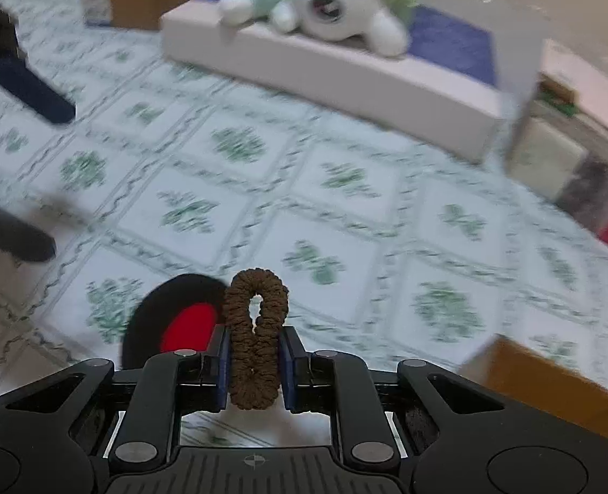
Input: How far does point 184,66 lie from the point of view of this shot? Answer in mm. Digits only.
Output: 394
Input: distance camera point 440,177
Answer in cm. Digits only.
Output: 33.8
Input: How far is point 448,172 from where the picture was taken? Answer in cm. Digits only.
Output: 34.3
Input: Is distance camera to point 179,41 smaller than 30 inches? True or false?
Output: true
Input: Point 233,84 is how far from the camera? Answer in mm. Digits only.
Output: 383
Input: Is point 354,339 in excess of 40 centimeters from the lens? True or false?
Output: false
